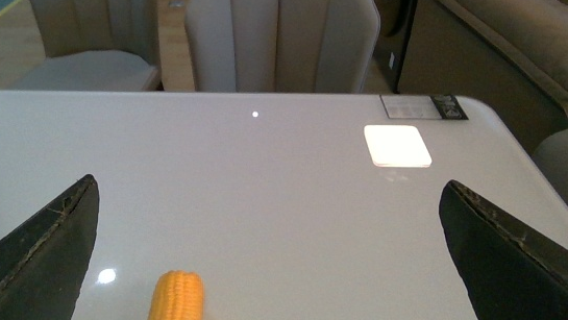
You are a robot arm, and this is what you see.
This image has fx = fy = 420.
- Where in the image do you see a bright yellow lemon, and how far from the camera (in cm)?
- I can't answer that: there isn't a bright yellow lemon in the photo.
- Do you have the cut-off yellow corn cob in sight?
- yes
